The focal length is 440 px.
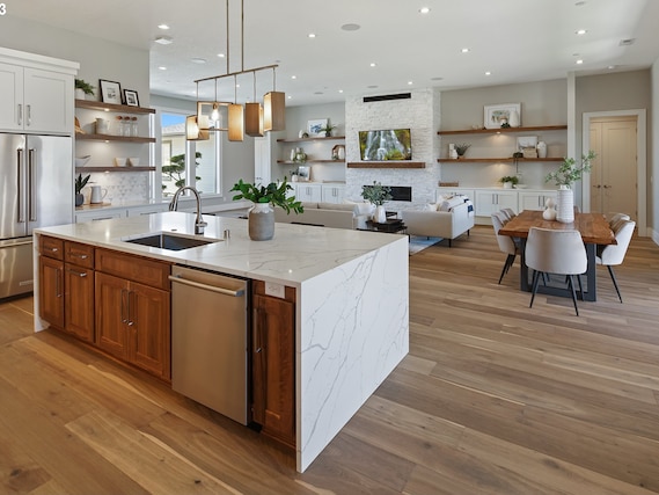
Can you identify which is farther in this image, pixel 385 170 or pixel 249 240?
pixel 385 170

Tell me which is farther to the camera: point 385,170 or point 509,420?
point 385,170

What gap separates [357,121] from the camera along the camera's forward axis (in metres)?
11.4

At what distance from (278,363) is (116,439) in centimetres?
95

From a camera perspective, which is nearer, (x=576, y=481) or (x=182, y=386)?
(x=576, y=481)

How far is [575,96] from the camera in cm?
905

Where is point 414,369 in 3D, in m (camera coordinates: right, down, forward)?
(0.58, 0.83, 3.01)

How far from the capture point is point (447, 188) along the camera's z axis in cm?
1066

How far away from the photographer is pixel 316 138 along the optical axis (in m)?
12.4

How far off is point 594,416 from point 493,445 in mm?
697

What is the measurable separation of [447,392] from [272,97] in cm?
231

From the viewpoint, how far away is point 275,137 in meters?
13.1

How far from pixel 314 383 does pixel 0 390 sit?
208 centimetres

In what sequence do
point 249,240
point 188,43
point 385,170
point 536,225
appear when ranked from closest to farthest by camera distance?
point 249,240, point 536,225, point 188,43, point 385,170

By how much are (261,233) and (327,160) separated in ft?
32.1

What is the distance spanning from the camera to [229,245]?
2.79 m

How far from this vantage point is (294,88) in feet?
32.8

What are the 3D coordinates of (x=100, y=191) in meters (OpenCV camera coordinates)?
(-3.04, -0.74, 5.77)

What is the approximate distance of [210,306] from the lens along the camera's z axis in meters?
2.24

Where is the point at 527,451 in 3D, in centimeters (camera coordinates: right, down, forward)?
(95, 98, 212)

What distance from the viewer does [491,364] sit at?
3.09m

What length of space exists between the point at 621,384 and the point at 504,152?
326 inches

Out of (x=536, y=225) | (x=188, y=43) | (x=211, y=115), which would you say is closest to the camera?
(x=211, y=115)
